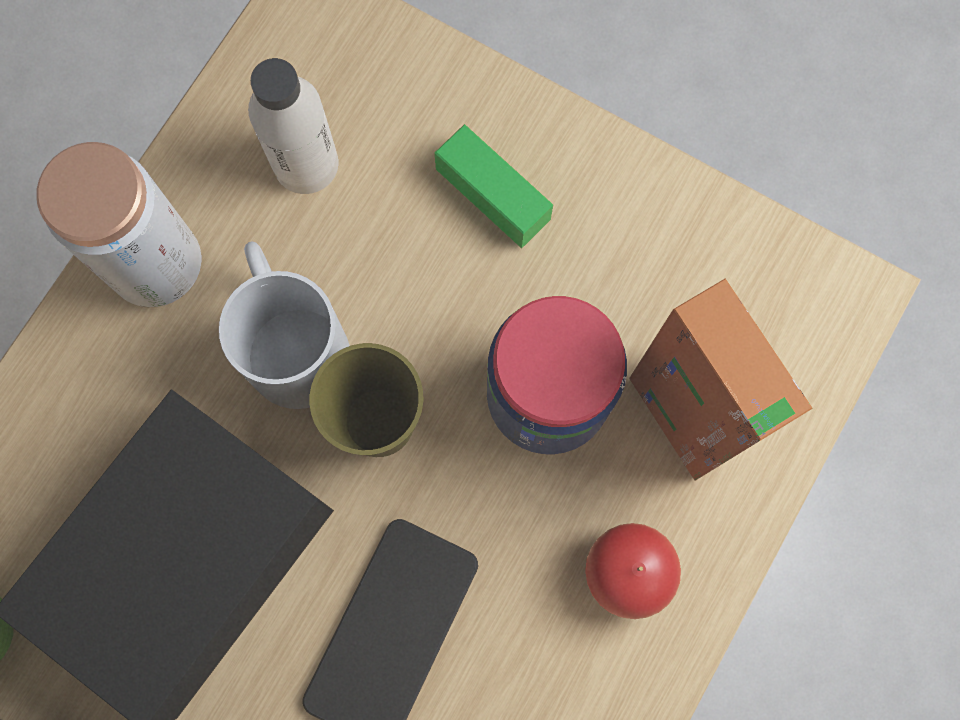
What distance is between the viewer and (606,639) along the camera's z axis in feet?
2.60

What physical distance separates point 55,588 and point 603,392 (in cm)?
36.1

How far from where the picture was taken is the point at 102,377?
831 mm

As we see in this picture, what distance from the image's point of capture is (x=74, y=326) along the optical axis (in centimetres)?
83.9

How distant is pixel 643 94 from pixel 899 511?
76.3cm

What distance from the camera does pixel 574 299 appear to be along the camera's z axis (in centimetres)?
72.2

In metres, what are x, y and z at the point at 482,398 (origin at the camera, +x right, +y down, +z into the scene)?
(0.002, 0.028, 0.828)

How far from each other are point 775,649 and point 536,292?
103.0 cm

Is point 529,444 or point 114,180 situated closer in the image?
point 114,180

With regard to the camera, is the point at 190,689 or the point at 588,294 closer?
the point at 190,689

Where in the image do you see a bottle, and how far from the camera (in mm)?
(292, 127), 758 mm

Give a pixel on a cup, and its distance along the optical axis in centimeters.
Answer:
(366, 400), 82.3 centimeters

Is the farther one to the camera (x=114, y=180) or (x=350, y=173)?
(x=350, y=173)

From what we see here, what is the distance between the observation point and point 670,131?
6.066 ft

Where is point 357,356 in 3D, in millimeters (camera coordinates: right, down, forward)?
(-80, -2, 755)

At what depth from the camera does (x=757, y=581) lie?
2.626ft

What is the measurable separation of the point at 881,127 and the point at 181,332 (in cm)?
137.7

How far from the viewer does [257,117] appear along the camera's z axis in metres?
0.76

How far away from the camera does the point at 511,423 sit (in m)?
0.75
